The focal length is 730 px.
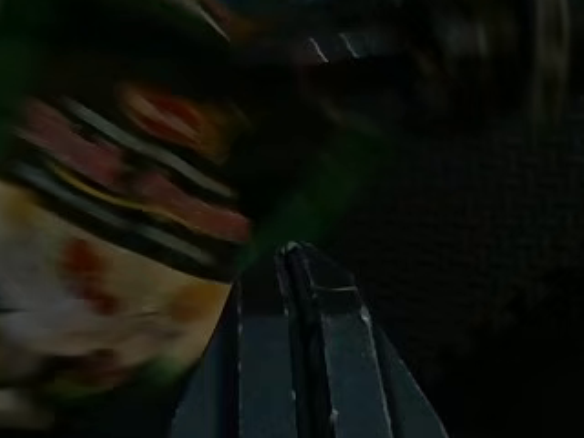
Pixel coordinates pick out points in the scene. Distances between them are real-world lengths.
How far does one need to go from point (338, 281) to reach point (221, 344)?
1.6cm

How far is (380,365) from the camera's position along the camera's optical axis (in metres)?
0.080

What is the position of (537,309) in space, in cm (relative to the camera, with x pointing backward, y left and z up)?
(-89.9, -29.1, -10.6)

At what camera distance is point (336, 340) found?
81mm

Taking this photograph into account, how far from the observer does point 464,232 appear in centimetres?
93.6

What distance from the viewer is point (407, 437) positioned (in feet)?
0.244

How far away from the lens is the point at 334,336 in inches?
3.21

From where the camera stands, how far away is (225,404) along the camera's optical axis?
0.254ft

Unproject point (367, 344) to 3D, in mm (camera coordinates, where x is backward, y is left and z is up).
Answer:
(-81, -8, -14)

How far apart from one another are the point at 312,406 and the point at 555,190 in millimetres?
877

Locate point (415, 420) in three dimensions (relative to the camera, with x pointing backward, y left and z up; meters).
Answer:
(-0.076, -0.012, -0.020)

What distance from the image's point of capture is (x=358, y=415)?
75mm

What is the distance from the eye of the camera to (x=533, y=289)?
890mm

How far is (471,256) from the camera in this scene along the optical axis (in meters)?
0.926
